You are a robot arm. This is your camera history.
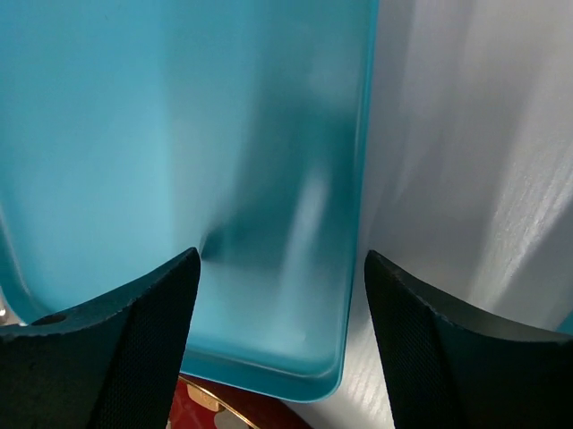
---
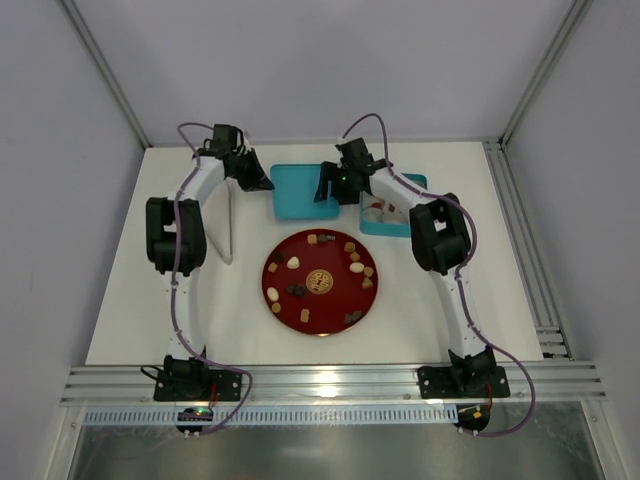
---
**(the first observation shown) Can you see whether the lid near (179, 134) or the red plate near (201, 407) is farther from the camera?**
The red plate

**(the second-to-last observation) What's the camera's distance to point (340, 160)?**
0.133m

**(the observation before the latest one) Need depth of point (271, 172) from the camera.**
0.141m

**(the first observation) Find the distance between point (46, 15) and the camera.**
0.141m

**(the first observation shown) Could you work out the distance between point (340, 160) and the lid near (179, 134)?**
0.067m

